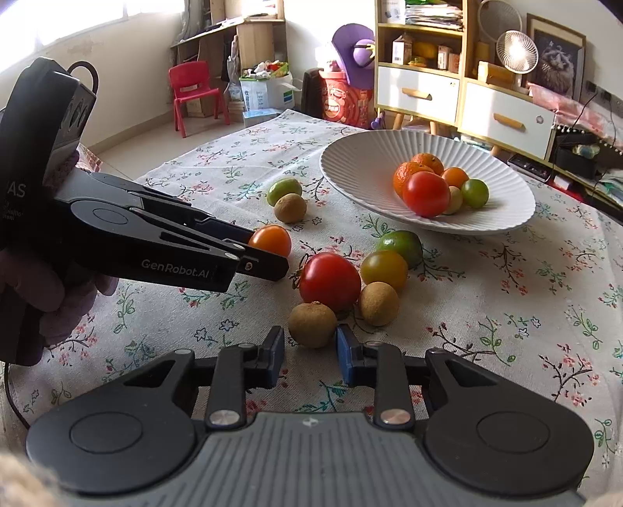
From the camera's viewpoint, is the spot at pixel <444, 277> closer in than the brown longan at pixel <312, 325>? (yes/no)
No
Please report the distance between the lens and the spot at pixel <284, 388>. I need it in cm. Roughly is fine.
Around 14 cm
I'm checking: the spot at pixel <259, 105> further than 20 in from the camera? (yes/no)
Yes
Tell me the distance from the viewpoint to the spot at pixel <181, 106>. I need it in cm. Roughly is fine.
Around 201 cm
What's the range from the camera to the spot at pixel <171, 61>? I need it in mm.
Around 1773 mm
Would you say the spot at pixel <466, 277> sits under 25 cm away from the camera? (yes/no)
Yes
